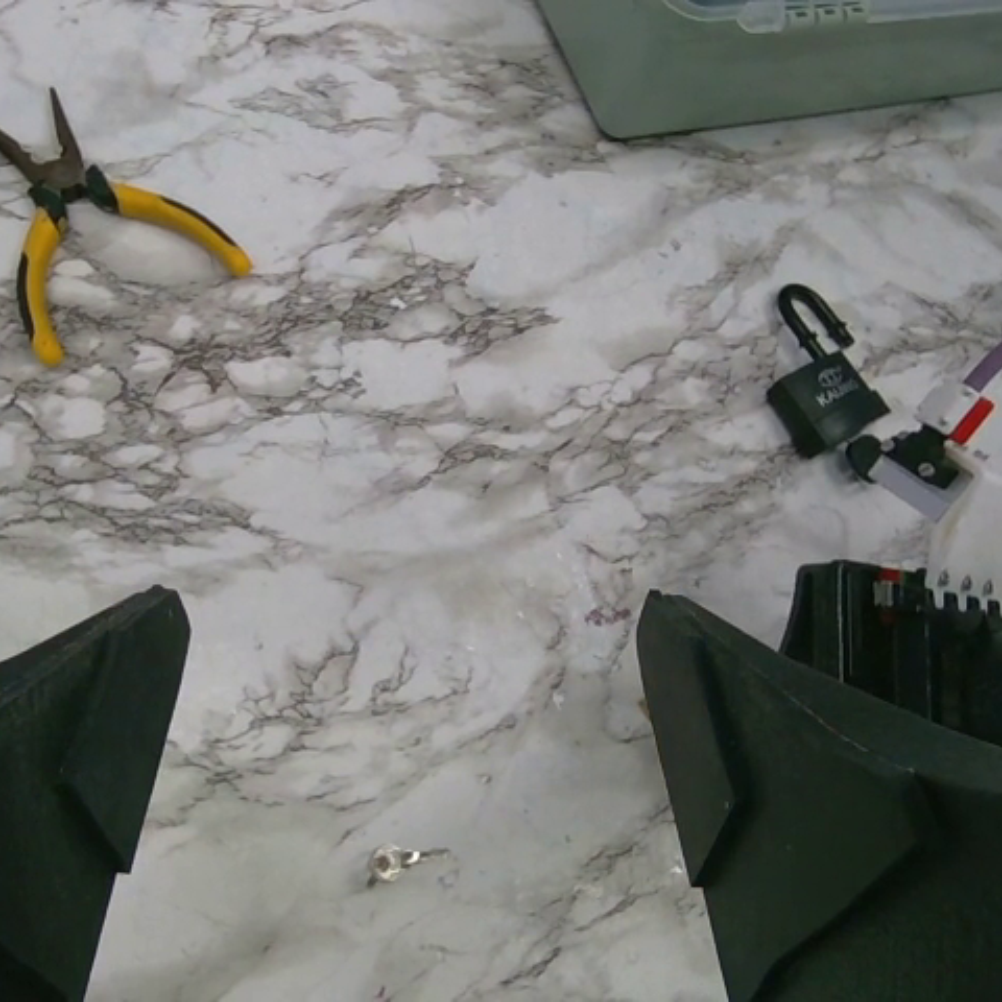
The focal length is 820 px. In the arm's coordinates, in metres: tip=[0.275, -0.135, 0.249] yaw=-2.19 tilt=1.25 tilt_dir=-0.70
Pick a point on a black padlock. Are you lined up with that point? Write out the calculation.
Black padlock: at (823, 401)
Going straight down, the gripper lands at: (309, 739)
Gap right in the picture ≈ 0.274 m
Gap up in the picture ≈ 0.186 m
Picture right, in the arm's axes = (cos(yaw), sin(yaw)) = (cos(-2.19), sin(-2.19)) = (-0.580, -0.814)
Picture up, in the arm's axes = (-sin(yaw), cos(yaw)) = (0.814, -0.580)
Move = gap right × picture right + gap up × picture up = 0.274 × (-0.580, -0.814) + 0.186 × (0.814, -0.580) = (-0.008, -0.331) m
Target = tip + move = (0.275, -0.135) + (-0.008, -0.331) = (0.267, -0.466) m
Distance to move = √((-0.008)² + (-0.331)²) = 0.331 m
Lined up (within 0.02 m)? 0.331 ≥ 0.02, so no
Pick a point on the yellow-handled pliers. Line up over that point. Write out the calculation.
Yellow-handled pliers: at (61, 178)
Going straight down, the gripper lands at: (309, 739)
Gap right in the picture ≈ -0.142 m
Gap up in the picture ≈ 0.268 m
Picture right, in the arm's axes = (cos(yaw), sin(yaw)) = (cos(-2.19), sin(-2.19)) = (-0.580, -0.814)
Picture up, in the arm's axes = (-sin(yaw), cos(yaw)) = (0.814, -0.580)
Move = gap right × picture right + gap up × picture up = -0.142 × (-0.580, -0.814) + 0.268 × (0.814, -0.580) = (0.301, -0.040) m
Target = tip + move = (0.275, -0.135) + (0.301, -0.040) = (0.576, -0.175) m
Distance to move = √(0.301² + (-0.040)²) = 0.304 m
Already lined up (within 0.02 m)? 0.304 ≥ 0.02, so no
